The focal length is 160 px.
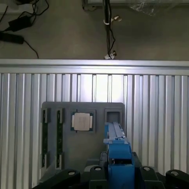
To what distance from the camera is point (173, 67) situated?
380 mm

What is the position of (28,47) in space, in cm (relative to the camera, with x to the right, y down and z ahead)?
(-53.2, -37.8, 129.6)

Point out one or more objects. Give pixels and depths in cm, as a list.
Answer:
- CPU chip [83,121]: 37.4 cm

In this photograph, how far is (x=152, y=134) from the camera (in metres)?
0.374

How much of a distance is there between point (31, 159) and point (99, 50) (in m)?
1.005

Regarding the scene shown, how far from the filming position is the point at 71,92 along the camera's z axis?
39.7 centimetres

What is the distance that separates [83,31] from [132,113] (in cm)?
105.6

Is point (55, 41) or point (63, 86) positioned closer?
point (63, 86)

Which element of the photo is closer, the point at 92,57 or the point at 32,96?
the point at 32,96

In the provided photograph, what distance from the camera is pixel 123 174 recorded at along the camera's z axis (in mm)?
113

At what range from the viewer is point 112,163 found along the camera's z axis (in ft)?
0.396

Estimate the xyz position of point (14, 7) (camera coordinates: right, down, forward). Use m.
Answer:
(-0.633, -0.688, 1.269)

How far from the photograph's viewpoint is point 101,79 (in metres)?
0.392

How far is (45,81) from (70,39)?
3.150ft

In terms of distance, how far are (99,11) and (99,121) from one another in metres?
1.141

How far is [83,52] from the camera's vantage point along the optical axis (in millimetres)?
1253

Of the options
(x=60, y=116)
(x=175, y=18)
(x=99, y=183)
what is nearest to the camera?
(x=99, y=183)

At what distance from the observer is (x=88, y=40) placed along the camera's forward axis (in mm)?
1253
